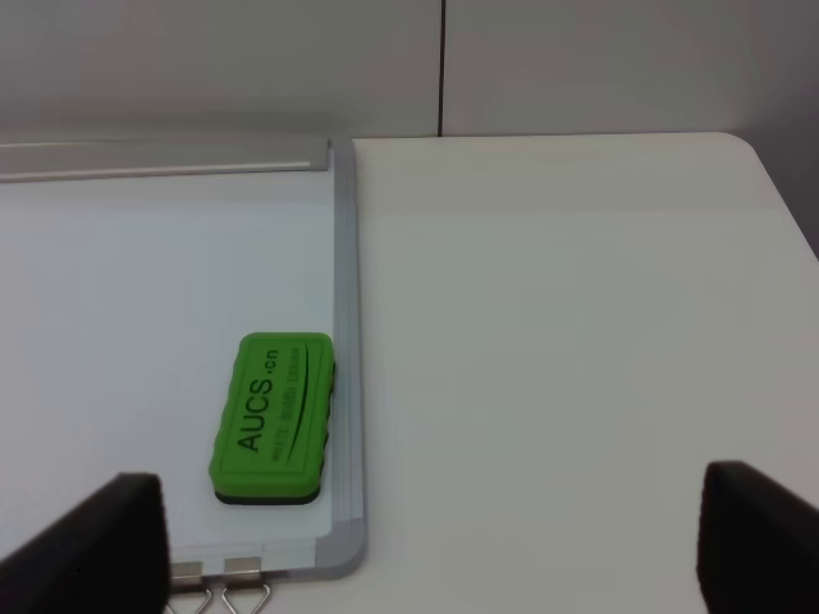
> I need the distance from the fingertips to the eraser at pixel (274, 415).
Approximately 13 inches.
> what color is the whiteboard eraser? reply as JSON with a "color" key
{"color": "green"}
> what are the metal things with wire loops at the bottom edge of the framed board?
They look like binder clips.
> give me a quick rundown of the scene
A whiteboard with a grey frame lies on a plain white table, with an eraser resting on it near the frame's right side. A couple of metal clips are at the board's lower edge, and the right part of the table is empty. Dark, blurry gripper fingers show in the bottom corners, and there's a light grey panel behind the table.
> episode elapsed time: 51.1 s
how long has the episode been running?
51.1 s
